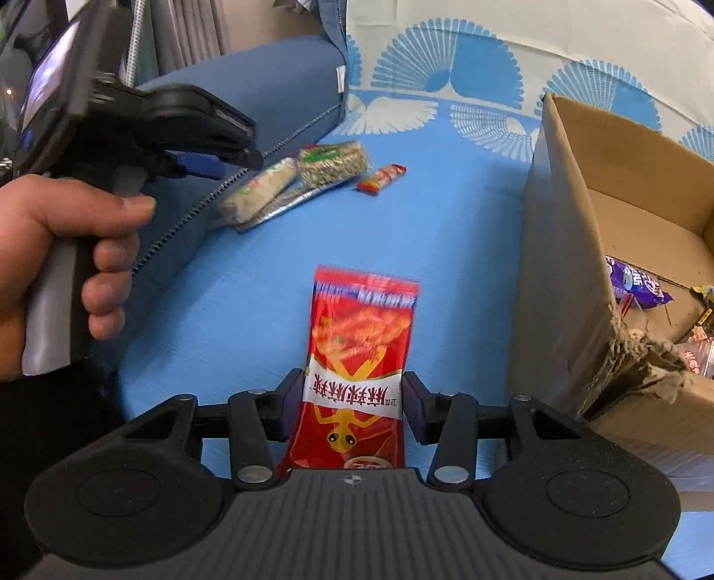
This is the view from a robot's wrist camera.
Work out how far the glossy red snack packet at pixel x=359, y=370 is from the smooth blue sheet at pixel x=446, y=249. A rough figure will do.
0.19 meters
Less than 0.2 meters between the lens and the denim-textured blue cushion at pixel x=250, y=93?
no
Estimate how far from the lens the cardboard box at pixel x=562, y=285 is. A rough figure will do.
0.13 meters
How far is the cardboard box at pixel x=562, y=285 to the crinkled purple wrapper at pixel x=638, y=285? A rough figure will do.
0.13 meters
